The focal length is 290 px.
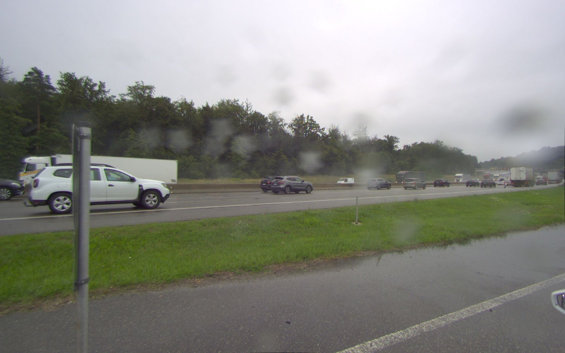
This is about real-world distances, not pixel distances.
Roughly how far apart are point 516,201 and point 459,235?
1526 centimetres

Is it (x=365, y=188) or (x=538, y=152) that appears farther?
(x=365, y=188)

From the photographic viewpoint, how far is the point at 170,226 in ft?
22.6

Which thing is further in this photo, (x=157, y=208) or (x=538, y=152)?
(x=157, y=208)

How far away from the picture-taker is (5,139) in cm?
5249

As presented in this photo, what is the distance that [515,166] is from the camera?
57439mm

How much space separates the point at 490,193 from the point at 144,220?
82.0ft

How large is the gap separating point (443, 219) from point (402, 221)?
1661 millimetres

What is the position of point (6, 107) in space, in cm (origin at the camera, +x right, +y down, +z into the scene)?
(-4951, -1214, 5151)

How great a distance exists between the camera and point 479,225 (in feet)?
28.5

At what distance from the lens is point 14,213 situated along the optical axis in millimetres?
8508

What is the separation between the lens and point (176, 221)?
7298 mm

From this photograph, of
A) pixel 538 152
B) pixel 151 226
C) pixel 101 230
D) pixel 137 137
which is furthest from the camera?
pixel 137 137

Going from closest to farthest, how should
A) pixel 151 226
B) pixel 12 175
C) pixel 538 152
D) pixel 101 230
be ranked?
pixel 101 230 < pixel 151 226 < pixel 538 152 < pixel 12 175

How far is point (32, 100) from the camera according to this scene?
242 feet

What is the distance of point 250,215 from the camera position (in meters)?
8.61

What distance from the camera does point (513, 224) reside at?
9.30 m

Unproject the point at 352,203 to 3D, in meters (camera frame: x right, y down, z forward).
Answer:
(2.92, 1.01, 12.49)

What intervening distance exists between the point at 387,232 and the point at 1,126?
230ft

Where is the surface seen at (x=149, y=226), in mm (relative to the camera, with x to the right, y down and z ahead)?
(-3177, 1075, 6784)

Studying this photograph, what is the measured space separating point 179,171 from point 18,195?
3366 centimetres

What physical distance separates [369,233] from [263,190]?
2170cm

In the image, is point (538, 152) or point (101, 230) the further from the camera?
point (538, 152)
